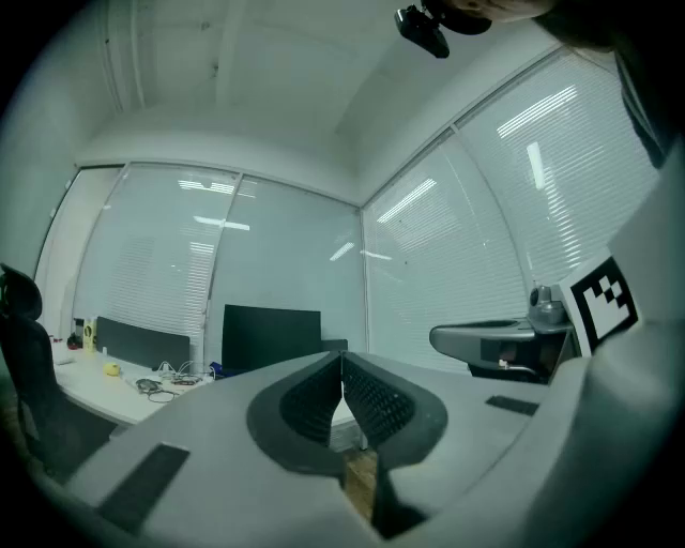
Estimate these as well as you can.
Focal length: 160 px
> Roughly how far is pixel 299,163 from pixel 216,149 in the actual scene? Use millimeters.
845
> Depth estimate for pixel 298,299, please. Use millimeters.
1161
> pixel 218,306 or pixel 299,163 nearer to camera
pixel 218,306
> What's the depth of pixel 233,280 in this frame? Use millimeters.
981
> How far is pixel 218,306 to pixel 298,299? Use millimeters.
547
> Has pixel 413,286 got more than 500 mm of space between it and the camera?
yes
